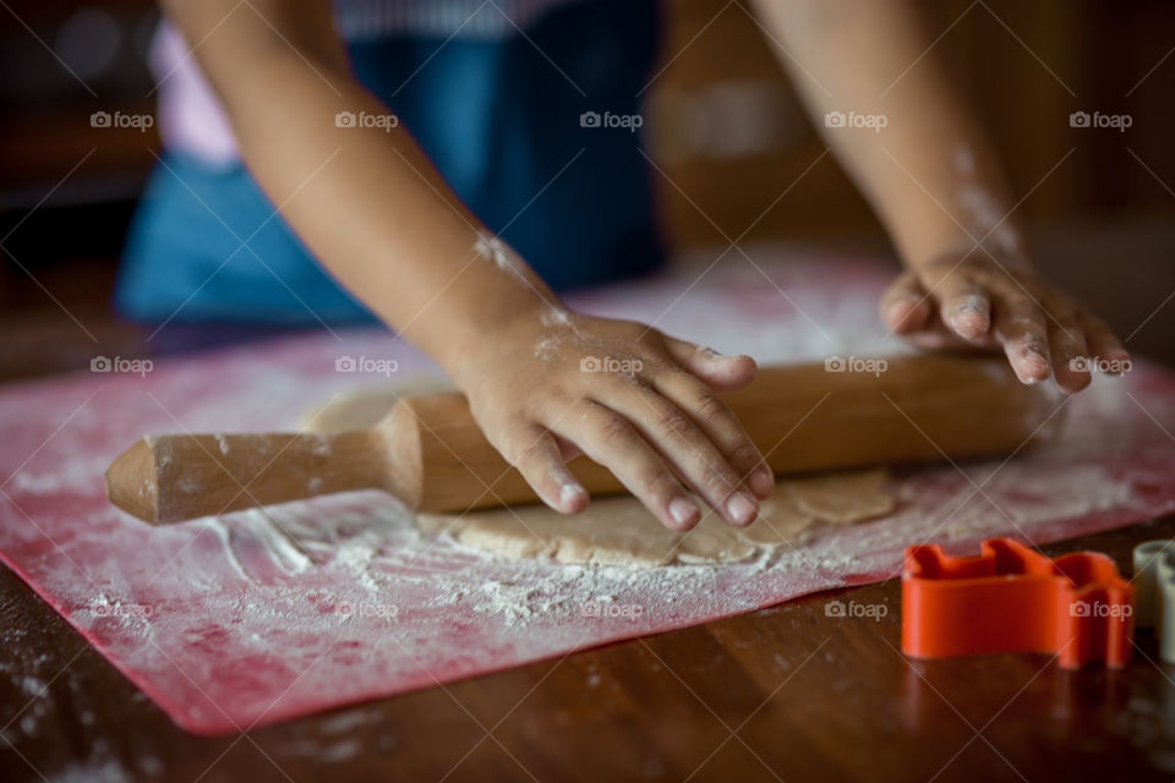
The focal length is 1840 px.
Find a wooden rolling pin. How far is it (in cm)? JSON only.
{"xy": [466, 465], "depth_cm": 64.2}
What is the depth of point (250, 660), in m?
0.554
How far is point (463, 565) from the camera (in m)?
0.620
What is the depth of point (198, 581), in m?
0.613
